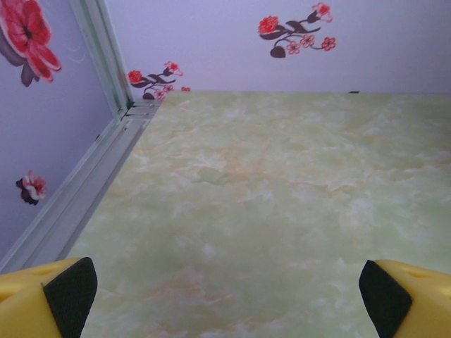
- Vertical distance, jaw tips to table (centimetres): 13.8
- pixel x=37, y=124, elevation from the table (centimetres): 4.8
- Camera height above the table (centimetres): 22.4
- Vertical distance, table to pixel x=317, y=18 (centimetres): 11.1
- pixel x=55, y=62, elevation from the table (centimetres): 9.6
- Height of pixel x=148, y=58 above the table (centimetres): 5.6
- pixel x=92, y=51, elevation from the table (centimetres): 8.2
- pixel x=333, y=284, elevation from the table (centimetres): 0.0
